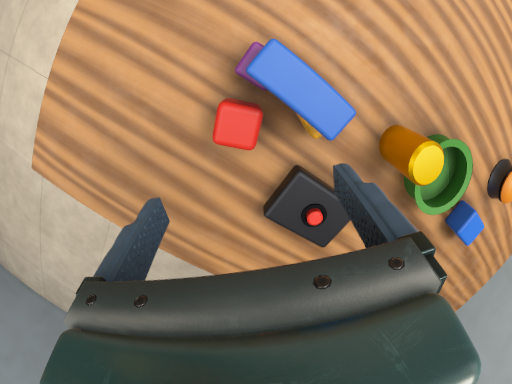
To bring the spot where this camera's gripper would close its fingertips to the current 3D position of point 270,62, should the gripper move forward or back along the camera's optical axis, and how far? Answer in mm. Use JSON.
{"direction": "forward", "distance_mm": 79}

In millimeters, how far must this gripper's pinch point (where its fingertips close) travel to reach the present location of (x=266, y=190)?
262

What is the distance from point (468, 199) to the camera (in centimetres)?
43.4

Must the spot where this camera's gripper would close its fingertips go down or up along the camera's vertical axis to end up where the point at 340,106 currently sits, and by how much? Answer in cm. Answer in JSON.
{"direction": "up", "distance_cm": 9.8}

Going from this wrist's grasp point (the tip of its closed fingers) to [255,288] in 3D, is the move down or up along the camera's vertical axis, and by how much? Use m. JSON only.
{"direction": "down", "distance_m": 0.023}

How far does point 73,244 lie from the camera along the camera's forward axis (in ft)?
4.835

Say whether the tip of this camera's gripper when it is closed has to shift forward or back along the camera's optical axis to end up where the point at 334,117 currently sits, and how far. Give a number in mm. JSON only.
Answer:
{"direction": "forward", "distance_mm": 107}

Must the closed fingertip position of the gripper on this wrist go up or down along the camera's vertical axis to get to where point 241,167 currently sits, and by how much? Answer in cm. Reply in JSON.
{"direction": "up", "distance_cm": 4.1}

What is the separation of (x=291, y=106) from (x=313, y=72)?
0.045 m

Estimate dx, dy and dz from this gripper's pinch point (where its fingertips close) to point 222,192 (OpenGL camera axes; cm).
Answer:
(-5.1, 0.1, -26.1)

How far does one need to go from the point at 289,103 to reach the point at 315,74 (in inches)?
1.72

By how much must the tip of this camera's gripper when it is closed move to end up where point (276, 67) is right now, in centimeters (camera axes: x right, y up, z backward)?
(2.8, 13.2, -8.2)

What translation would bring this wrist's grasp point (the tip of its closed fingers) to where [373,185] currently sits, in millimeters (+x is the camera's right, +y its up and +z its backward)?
(65, 5, 39)

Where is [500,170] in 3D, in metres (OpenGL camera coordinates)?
(0.585, 0.051, -0.378)

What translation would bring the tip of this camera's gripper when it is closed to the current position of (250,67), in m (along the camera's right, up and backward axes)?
(0.000, 0.132, -0.082)

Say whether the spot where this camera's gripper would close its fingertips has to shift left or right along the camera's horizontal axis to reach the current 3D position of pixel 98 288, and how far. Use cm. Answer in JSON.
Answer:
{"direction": "left", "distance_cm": 4.7}

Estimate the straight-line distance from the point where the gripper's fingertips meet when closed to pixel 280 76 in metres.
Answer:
0.154

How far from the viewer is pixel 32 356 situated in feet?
4.271

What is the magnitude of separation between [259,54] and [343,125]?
4.85 inches

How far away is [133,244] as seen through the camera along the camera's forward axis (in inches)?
4.36
